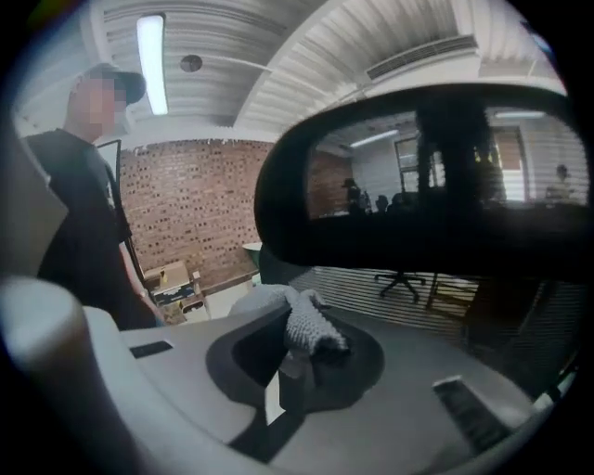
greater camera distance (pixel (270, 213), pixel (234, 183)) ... pixel (234, 183)
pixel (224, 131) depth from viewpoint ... 1.8 meters
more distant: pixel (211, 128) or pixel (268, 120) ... pixel (268, 120)
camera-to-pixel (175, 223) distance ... 1.6 meters
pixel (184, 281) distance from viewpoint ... 1.4 meters
